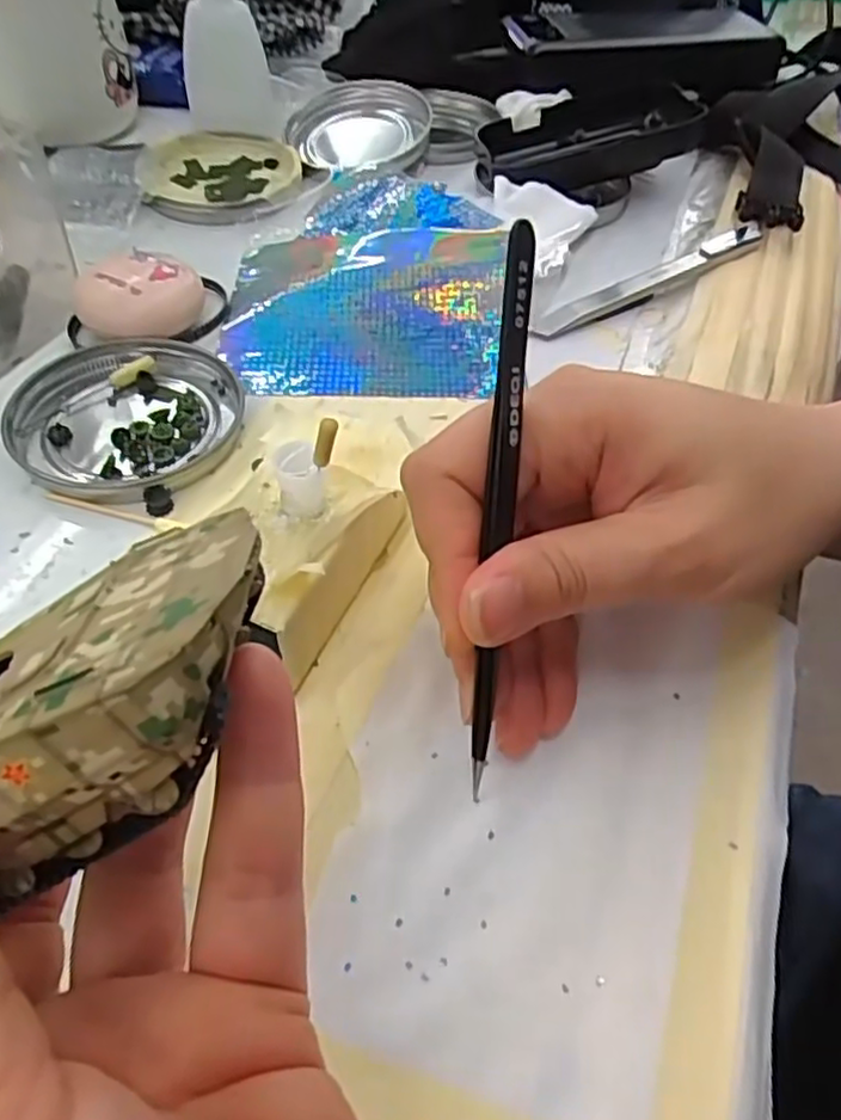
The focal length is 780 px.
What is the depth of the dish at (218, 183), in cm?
39.4
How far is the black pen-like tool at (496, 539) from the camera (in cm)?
18.0
